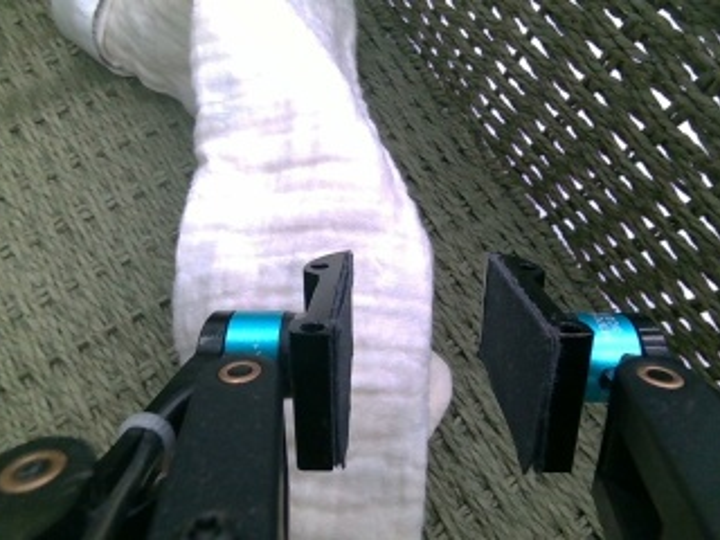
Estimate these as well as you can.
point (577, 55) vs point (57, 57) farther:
Point (57, 57).
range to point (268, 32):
6 inches.
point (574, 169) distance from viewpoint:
7 inches.
